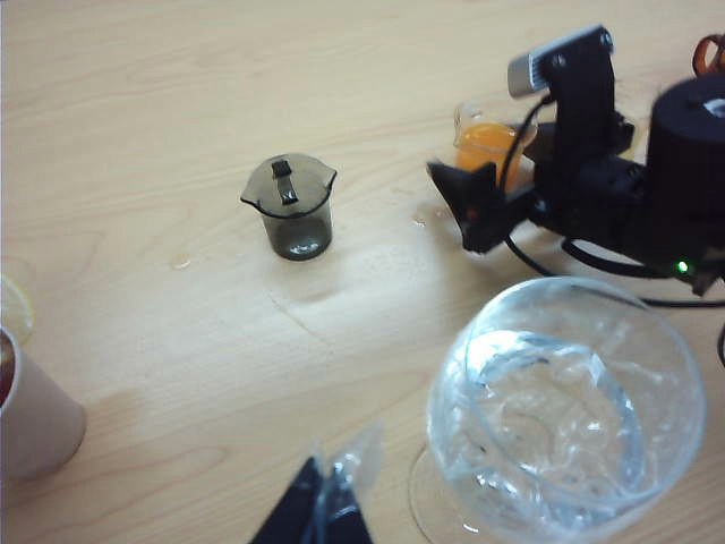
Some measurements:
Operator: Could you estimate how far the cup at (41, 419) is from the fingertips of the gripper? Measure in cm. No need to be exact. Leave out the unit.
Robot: 26
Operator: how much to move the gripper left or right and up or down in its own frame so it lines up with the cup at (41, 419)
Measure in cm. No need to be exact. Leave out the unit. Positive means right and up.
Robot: (-17, -13)
